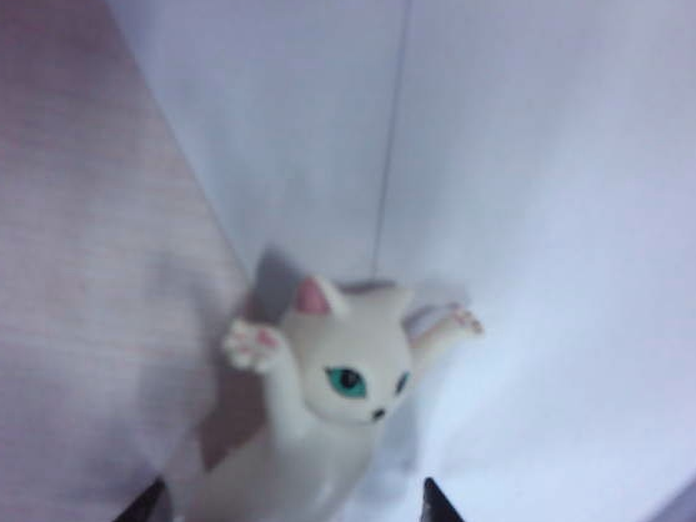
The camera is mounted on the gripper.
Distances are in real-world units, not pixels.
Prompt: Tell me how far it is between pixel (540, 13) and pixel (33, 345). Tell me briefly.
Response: Around 9cm, point to point.

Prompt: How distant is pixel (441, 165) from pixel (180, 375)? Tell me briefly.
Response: Looks like 5cm.

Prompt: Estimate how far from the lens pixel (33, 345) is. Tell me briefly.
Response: Close to 9cm.

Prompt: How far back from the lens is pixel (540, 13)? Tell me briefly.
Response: Somewhere near 7cm.

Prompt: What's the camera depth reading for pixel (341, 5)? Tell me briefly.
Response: I'd say 7cm.

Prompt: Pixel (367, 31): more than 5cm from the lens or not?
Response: yes

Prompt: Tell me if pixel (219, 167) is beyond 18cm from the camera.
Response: no

